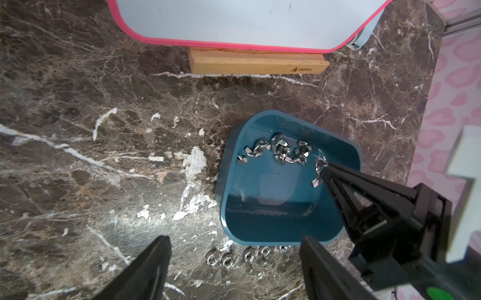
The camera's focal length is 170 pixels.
In the gripper's forward direction, the gap from the tips to the wooden stand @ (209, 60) measures 12.9 cm.
Measured left/right from the fingertips, the wooden stand sits 2.6 cm to the left.
In the end effector frame, the vertical misalignment between the approach axis and the wooden stand is 8.6 cm up.
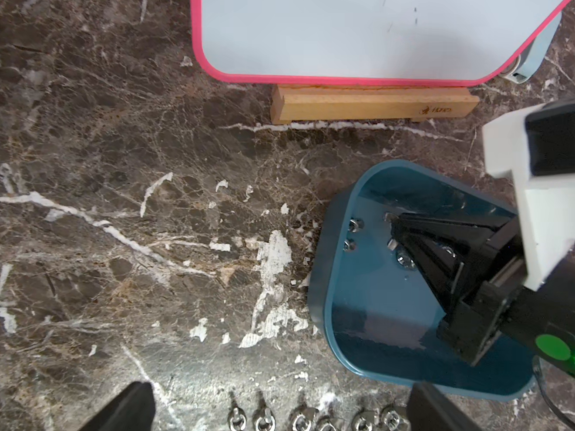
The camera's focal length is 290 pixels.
In the gripper's forward direction, the gap from the tips to the wooden stand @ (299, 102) measures 17.2 cm.
Measured left/right from the fingertips, the wooden stand sits 1.5 cm to the right.
In the end effector frame, the vertical misalignment between the approach axis and the wooden stand is 7.0 cm up.
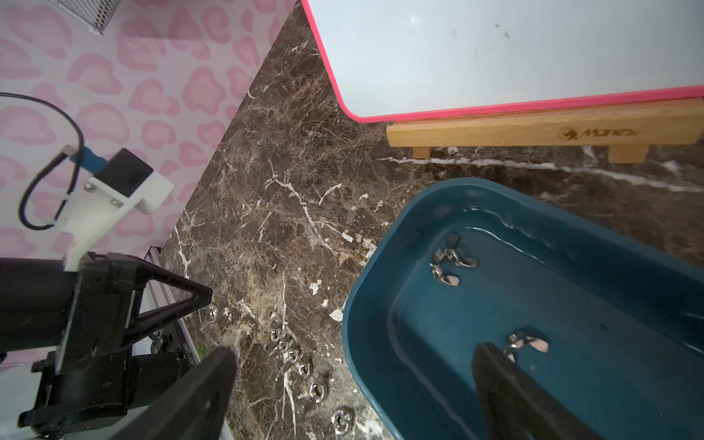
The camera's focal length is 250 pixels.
In the gripper's forward direction, the gap from the tips to the wooden stand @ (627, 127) measures 9.3 cm.
Measured left/right from the fingertips, the wooden stand sits 16.5 cm to the right.
In the end effector frame, the vertical misalignment between the approach axis and the wooden stand is 6.9 cm up.
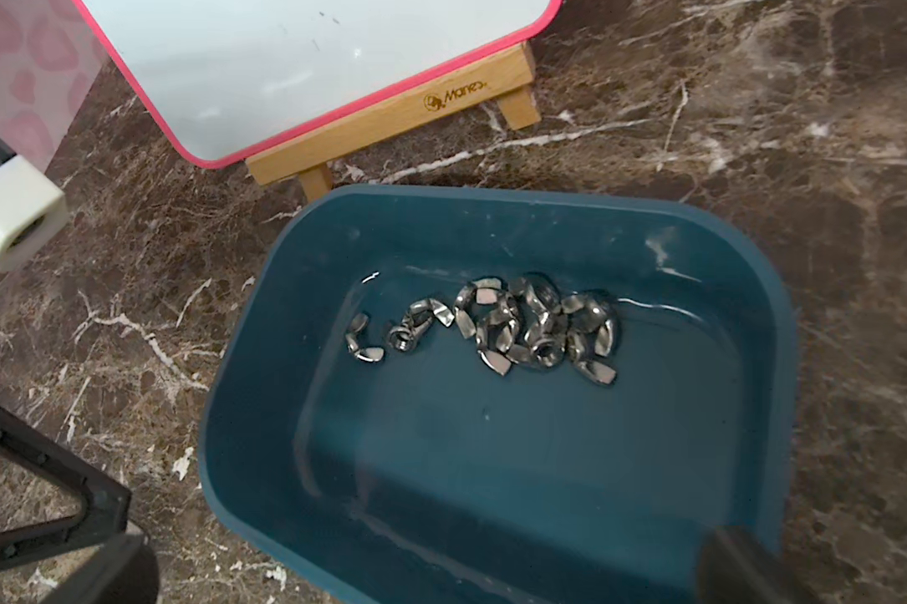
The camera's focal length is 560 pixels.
In the gripper's forward direction, the gap from the tips to the wooden stand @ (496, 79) measures 24.7 cm.
Measured left/right from the fingertips, the wooden stand sits 4.2 cm to the right.
In the end effector frame, the vertical misalignment between the approach axis and the wooden stand is 2.8 cm up.
